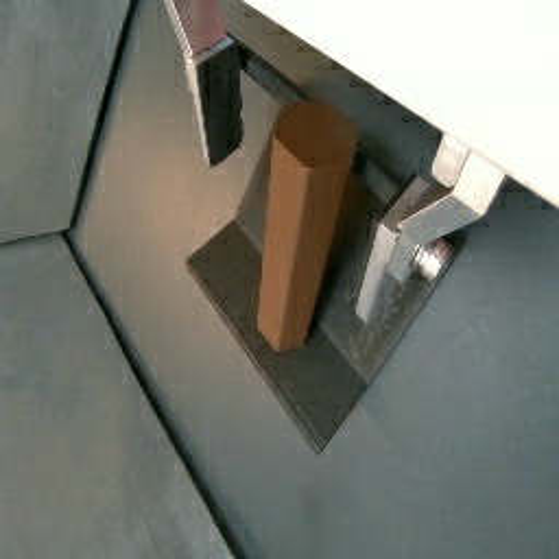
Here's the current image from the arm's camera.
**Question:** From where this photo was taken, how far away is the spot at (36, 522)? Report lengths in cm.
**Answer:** Approximately 26.2 cm.

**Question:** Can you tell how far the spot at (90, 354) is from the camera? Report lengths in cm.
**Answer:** Approximately 31.2 cm.

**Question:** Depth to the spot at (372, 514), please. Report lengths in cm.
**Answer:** Approximately 20.2 cm.

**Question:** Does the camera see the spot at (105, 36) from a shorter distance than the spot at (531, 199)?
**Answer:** Nope.

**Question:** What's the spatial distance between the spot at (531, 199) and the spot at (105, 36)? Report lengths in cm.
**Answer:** Approximately 31.9 cm.

